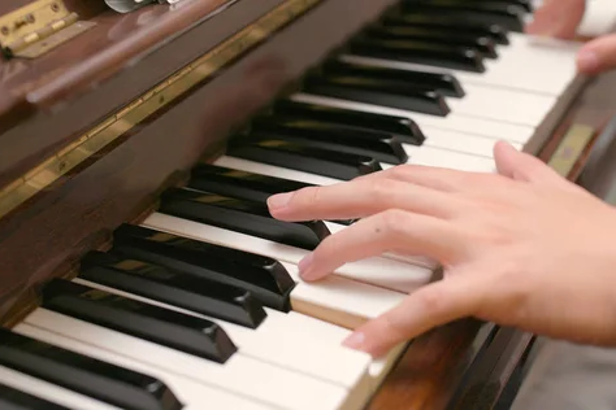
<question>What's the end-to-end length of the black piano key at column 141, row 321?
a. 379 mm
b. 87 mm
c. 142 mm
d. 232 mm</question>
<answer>b</answer>
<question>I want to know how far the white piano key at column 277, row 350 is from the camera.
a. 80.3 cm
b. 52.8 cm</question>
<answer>b</answer>
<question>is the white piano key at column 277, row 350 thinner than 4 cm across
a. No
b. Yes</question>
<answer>b</answer>
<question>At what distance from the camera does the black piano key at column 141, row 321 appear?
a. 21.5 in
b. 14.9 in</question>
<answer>a</answer>
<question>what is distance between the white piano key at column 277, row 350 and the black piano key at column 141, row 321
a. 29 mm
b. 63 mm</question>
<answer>b</answer>
